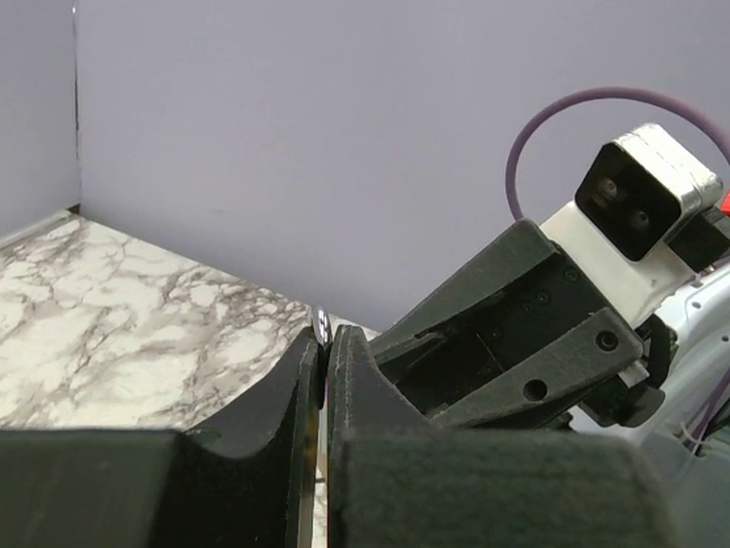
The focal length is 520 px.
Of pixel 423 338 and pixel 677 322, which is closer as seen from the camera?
pixel 423 338

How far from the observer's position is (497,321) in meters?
0.23

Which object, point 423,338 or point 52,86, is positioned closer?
point 423,338

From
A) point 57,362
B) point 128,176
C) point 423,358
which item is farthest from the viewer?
point 128,176

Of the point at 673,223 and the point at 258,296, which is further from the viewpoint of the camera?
the point at 258,296

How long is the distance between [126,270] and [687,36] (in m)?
0.77

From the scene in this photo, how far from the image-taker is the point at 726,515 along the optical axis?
64.4cm

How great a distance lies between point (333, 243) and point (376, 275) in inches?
3.25

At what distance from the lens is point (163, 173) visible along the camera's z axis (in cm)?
82.1

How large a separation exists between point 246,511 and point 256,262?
815 millimetres

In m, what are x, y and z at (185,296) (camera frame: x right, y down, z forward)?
(-0.258, 0.032, 0.738)

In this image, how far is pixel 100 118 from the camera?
0.81 meters

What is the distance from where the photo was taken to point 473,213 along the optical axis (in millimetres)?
718

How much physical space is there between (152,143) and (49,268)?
24.4 cm

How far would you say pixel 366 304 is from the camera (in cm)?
82.6

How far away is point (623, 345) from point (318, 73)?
0.60 meters

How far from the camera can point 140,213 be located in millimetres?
866

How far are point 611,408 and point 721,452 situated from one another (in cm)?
58.6

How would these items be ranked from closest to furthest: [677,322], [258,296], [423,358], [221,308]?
[423,358] → [677,322] → [221,308] → [258,296]

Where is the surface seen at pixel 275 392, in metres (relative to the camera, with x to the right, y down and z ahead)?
(-0.016, 0.021, 0.093)

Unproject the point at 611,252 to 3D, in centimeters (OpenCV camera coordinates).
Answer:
(10.3, -0.9, 21.8)

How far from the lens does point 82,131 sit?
826 mm

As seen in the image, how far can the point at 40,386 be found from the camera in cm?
54.2
